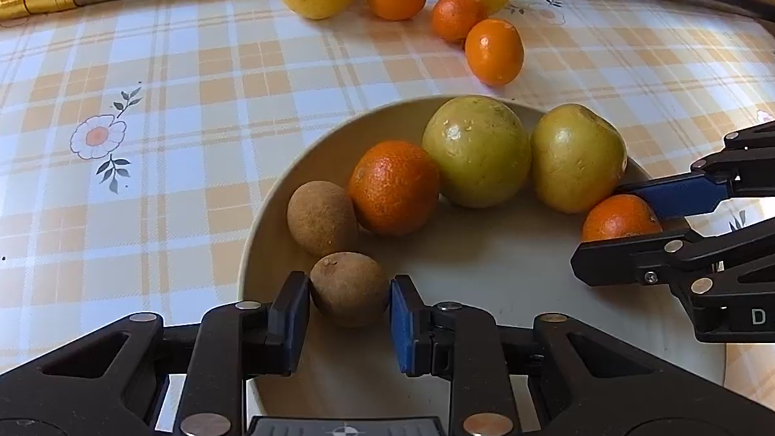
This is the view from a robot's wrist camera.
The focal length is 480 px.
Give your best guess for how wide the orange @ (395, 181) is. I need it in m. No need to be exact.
approximately 0.03 m

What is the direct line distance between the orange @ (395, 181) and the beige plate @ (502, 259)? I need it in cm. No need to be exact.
approximately 6 cm

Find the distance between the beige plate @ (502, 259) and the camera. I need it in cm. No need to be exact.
approximately 19 cm

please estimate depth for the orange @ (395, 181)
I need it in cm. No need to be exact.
approximately 17 cm

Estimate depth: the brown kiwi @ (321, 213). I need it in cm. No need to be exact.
approximately 17 cm

